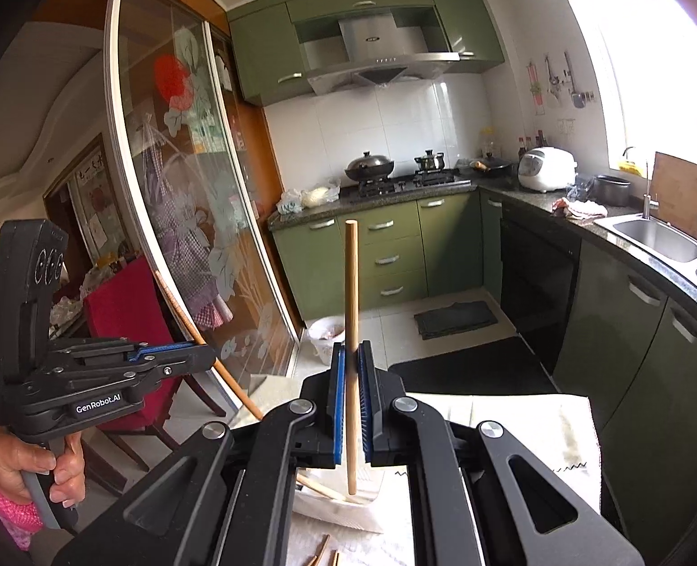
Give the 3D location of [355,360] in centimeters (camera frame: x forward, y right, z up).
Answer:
(11.9, 0.3, -3.4)

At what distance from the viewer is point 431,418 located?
71 mm

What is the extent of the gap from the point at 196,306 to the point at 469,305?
1553 mm

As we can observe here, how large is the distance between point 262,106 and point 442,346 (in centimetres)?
203.2

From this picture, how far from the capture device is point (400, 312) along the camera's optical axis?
6.032ft

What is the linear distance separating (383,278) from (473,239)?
617 mm

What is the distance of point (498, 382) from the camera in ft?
3.66

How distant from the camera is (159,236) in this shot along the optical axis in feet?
2.23

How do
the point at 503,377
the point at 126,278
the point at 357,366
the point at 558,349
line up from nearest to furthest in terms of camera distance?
the point at 357,366 → the point at 126,278 → the point at 558,349 → the point at 503,377

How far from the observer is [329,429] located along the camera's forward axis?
7.4 centimetres

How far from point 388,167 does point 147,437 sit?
7.414ft

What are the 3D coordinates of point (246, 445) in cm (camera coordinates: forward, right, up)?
(6.8, -3.0, -4.8)

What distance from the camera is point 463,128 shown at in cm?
173.8

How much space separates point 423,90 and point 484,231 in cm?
114.0

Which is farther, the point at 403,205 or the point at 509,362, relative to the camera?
the point at 403,205

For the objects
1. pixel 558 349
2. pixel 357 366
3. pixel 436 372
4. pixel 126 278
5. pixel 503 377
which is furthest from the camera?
pixel 436 372

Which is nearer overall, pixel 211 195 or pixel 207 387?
pixel 211 195

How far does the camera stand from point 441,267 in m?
1.68

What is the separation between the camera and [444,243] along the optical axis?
1.60 meters

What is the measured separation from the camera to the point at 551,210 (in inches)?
31.64

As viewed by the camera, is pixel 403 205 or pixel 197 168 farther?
pixel 403 205

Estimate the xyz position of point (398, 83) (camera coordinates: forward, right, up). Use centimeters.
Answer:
(161.2, 36.1, 145.2)

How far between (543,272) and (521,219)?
0.846 ft
